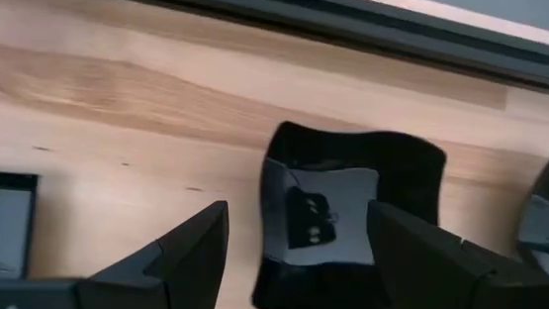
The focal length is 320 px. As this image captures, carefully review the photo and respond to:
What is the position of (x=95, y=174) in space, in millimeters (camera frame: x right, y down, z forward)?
(-90, 10, 159)

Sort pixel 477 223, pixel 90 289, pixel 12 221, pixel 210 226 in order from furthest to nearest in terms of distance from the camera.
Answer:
pixel 477 223
pixel 12 221
pixel 210 226
pixel 90 289

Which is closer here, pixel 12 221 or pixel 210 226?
pixel 210 226

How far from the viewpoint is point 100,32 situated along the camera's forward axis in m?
0.16

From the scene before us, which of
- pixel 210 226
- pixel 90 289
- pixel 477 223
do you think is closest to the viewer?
pixel 90 289

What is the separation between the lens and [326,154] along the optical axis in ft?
0.55

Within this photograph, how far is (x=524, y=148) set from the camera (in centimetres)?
19.3

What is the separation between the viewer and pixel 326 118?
177 mm

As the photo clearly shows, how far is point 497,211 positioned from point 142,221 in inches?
7.90

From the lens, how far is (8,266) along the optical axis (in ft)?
0.48

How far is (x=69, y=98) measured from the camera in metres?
0.16

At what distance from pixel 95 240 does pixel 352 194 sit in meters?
0.13

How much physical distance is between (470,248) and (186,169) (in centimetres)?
13.0

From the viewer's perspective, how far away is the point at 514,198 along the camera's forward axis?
191mm

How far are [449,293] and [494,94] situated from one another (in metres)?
0.17

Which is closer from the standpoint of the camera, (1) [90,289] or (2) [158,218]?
(1) [90,289]

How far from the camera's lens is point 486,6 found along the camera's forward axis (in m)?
0.20

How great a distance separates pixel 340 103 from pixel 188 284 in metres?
0.14

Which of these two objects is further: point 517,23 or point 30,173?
point 517,23

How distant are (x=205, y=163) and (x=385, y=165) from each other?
3.70 inches

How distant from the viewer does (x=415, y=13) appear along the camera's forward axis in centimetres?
16.9

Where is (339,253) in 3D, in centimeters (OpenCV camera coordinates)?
(3.4, 5.2, 16.8)

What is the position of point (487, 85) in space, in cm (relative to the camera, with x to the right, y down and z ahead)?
(12.7, -4.1, 19.1)
